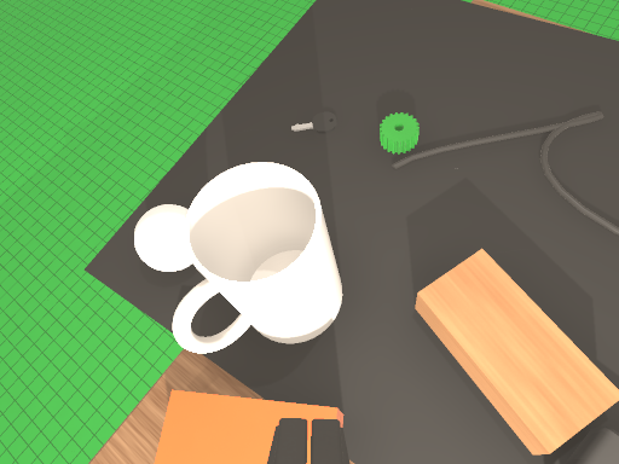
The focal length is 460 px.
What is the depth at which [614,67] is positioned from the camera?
384 millimetres

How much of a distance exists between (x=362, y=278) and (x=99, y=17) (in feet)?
6.480

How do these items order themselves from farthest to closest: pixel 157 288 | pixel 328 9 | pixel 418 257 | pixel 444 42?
pixel 328 9 → pixel 444 42 → pixel 157 288 → pixel 418 257

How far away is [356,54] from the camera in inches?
17.21

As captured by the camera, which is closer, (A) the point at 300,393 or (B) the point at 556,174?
(A) the point at 300,393

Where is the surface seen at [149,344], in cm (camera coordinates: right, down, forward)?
(-41.2, 29.1, 117.2)

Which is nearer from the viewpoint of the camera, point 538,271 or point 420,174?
point 538,271

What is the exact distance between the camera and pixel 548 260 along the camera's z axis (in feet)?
1.043

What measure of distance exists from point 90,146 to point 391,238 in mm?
1454

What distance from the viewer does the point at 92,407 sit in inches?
44.10

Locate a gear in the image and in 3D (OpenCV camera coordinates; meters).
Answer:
(399, 133), at (0.073, -0.080, 0.369)

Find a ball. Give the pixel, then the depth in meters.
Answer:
(162, 238), 0.319 meters

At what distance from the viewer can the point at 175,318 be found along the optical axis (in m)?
0.240

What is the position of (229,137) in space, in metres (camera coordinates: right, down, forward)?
(-0.073, -0.087, 0.415)

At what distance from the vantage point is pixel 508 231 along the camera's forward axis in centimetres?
33.2

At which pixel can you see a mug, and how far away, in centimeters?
(256, 244), 32.3 centimeters

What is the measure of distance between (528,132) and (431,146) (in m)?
0.076

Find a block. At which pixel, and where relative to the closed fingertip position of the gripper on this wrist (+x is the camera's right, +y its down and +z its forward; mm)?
[227,428], offset (-47, 58, 137)

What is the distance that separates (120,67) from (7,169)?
0.533 meters

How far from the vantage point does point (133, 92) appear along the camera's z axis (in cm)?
161.3

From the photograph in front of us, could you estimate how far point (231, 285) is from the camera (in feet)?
0.723
